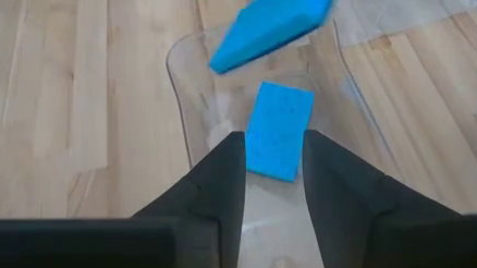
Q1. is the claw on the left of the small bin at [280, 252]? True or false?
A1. True

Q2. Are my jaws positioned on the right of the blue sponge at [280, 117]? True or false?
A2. False

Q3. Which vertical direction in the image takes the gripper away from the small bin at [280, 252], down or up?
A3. Up

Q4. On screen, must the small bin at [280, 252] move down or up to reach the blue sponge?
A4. Up

